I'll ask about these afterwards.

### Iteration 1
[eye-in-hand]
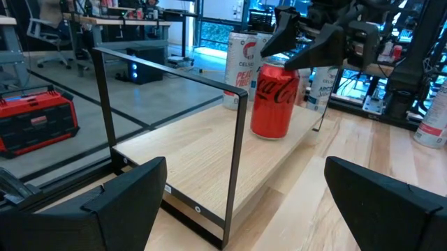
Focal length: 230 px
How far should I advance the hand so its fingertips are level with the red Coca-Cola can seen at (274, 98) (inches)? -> 10.1

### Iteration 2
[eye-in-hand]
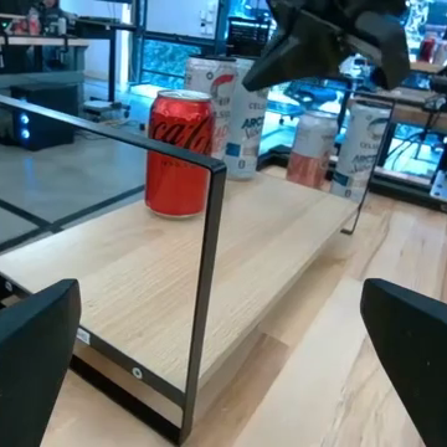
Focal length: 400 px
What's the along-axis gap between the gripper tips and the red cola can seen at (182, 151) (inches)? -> 3.3
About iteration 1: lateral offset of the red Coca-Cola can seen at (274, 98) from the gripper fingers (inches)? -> 2.6 to the right
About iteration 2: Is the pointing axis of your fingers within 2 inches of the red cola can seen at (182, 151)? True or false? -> True
